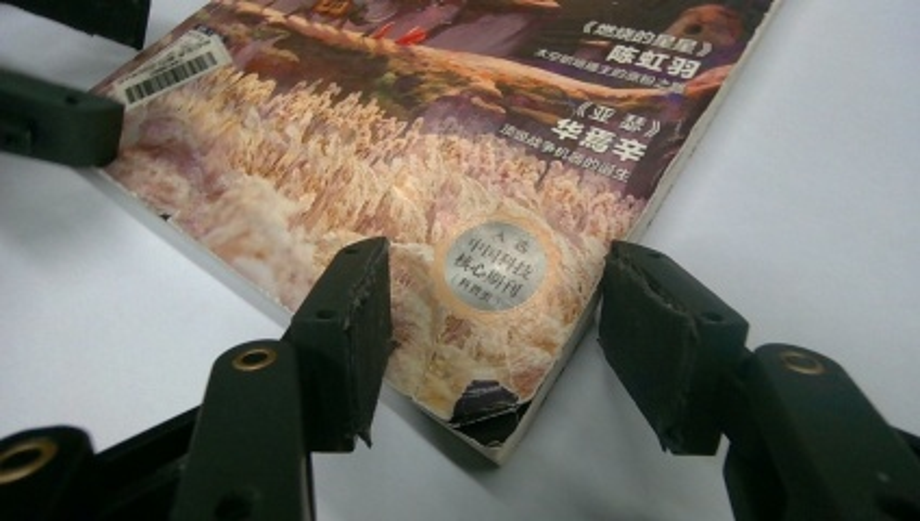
Distance (the round silver seal located at (495, 255), the magazine cover located at (467, 126)) = 4 centimeters
the round silver seal width estimate = 2 centimeters
the magazine cover or the round silver seal farther away = the magazine cover
